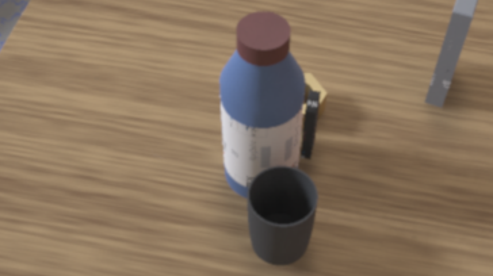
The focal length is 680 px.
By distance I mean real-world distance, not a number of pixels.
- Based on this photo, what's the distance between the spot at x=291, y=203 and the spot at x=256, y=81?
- 4.0 inches
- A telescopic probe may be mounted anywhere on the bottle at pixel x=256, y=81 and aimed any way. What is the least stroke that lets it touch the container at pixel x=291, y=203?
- 0.4 inches
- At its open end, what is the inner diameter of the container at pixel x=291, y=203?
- 1.6 inches
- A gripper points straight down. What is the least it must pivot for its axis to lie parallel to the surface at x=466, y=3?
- 90 deg
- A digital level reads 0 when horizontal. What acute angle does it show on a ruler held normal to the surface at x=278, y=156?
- 0 deg
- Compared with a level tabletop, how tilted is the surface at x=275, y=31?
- 0 deg
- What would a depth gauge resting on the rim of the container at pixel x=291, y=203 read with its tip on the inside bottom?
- 2.1 inches
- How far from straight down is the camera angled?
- 36 deg
